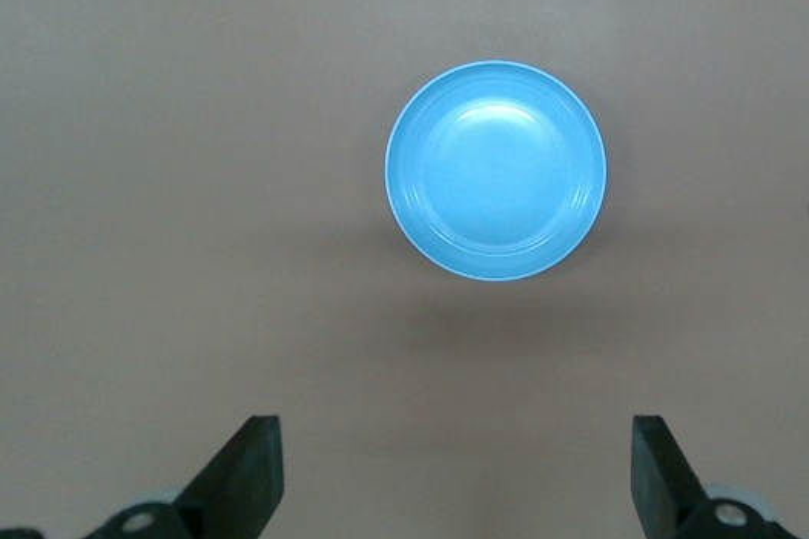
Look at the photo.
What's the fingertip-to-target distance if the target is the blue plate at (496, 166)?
It measures 40 cm.
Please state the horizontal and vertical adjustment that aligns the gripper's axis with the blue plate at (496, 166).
It's 1 cm right and 6 cm up.
